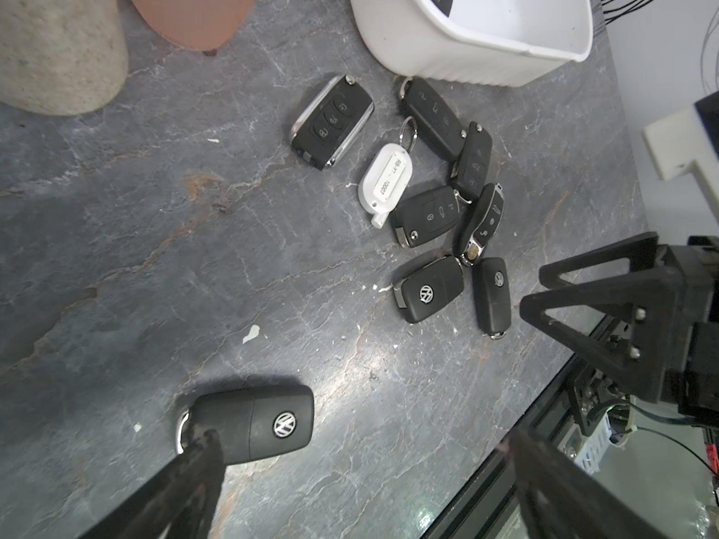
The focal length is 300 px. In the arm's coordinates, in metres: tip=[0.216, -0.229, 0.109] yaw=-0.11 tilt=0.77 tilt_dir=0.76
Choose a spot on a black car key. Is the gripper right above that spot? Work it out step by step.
Black car key: at (431, 287)
Going straight down, the gripper lands at: (274, 375)
Offset right in the image ≈ 0.109 m
Offset up in the image ≈ 0.050 m
Image right, in the arm's axes = (cos(yaw), sin(yaw)) = (cos(-0.11), sin(-0.11)) = (0.994, -0.110)
Image up, in the arm's axes = (-sin(yaw), cos(yaw)) = (0.110, 0.994)
Move = offset right × image right + offset up × image up = 0.109 × (0.994, -0.110) + 0.050 × (0.110, 0.994) = (0.114, 0.038) m
Goal = tip + move = (0.216, -0.229) + (0.114, 0.038) = (0.330, -0.191) m
Distance to move = √(0.114² + 0.038²) = 0.120 m
Lined up (within 0.02 m)? 0.120 ≥ 0.02, so no
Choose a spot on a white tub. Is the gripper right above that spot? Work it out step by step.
White tub: at (540, 23)
Going straight down, the gripper lands at: (274, 375)
Offset right in the image ≈ 0.254 m
Offset up in the image ≈ 0.308 m
Image right, in the arm's axes = (cos(yaw), sin(yaw)) = (cos(-0.11), sin(-0.11)) = (0.994, -0.110)
Image up, in the arm's axes = (-sin(yaw), cos(yaw)) = (0.110, 0.994)
Move = offset right × image right + offset up × image up = 0.254 × (0.994, -0.110) + 0.308 × (0.110, 0.994) = (0.286, 0.278) m
Goal = tip + move = (0.216, -0.229) + (0.286, 0.278) = (0.502, 0.049) m
Distance to move = √(0.286² + 0.278²) = 0.399 m
Lined up (within 0.02 m)? 0.399 ≥ 0.02, so no
